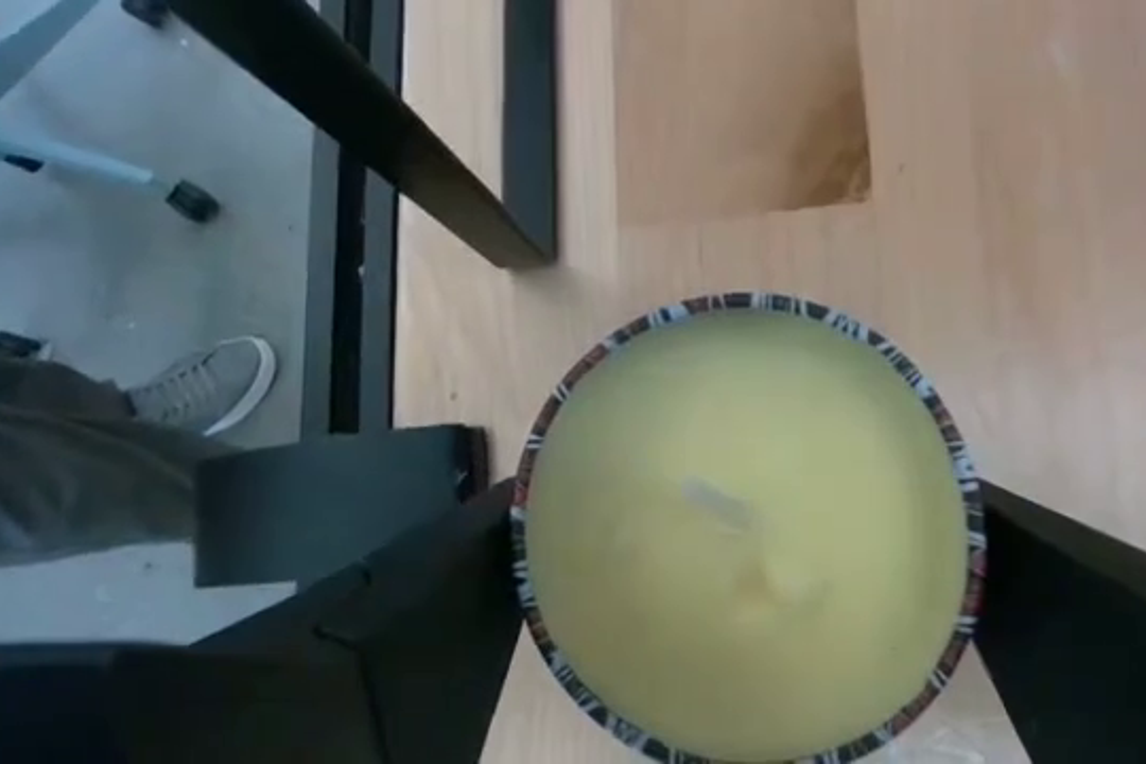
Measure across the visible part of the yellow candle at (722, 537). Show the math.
Physical size ≈ 5.4 cm
Edge pixels: (527, 556), (964, 515)
Apparent size = sqrt((964 - 527)^2 + (556 - 515)^2) = 439 px
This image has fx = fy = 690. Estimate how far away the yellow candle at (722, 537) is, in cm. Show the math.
Depth = focal length * physical size / apparent size = 690 * 5.4 / 439 = 8.5 cm
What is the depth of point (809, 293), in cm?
12.1
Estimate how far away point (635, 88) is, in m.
0.13
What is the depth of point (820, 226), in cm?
12.3
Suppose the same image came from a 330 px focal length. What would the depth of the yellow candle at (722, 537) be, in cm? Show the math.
Depth = focal length * physical size / apparent size = 330 * 5.4 / 439 = 4.1 cm
